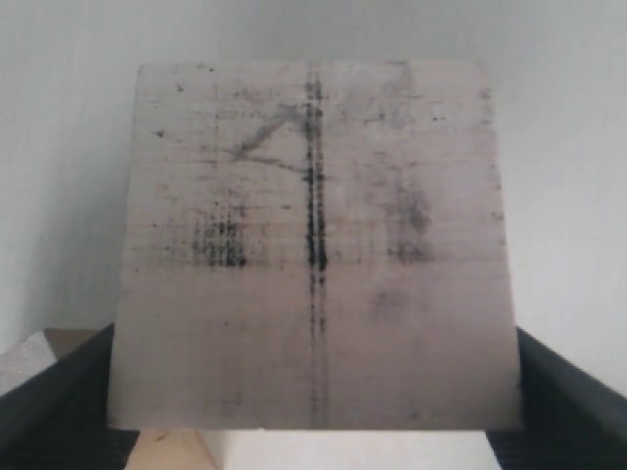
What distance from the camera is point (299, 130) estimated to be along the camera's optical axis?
104mm

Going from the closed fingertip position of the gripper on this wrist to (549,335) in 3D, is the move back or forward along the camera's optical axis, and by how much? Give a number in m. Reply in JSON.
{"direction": "forward", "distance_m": 0.046}

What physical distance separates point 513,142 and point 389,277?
0.11 m

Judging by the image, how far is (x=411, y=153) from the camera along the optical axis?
103mm

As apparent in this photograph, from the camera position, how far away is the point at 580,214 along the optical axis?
174 mm

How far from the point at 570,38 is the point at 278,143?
0.487 ft

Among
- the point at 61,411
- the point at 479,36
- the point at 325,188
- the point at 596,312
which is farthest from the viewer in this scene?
the point at 479,36

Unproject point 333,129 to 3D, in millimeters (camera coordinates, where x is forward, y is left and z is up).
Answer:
(104, -5, 19)

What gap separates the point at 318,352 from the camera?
0.09 m

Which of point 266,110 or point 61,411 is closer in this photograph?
point 61,411

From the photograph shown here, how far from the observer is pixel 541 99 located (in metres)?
0.19

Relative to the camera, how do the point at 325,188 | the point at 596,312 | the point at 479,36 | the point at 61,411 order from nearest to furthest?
1. the point at 61,411
2. the point at 325,188
3. the point at 596,312
4. the point at 479,36

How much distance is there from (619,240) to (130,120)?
0.19 metres

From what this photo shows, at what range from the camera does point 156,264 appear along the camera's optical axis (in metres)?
0.10

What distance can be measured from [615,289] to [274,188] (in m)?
0.13

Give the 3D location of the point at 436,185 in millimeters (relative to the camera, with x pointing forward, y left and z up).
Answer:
(101, -26, 6)

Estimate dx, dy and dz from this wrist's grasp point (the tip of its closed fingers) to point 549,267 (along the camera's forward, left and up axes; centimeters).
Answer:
(5.1, -8.2, 1.5)

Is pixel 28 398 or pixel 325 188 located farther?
pixel 325 188

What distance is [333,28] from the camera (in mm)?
201

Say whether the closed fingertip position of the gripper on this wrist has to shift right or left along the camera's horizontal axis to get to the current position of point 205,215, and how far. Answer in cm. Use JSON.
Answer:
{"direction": "left", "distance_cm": 2.4}

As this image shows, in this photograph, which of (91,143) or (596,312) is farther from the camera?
(91,143)

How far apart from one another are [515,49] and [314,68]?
0.393 feet

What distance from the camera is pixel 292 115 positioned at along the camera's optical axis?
0.10 m

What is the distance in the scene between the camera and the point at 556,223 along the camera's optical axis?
0.17m

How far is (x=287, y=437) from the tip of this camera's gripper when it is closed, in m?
0.06

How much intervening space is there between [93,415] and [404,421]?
57mm

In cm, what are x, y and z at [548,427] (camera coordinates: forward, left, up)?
(8.7, -4.2, -3.8)
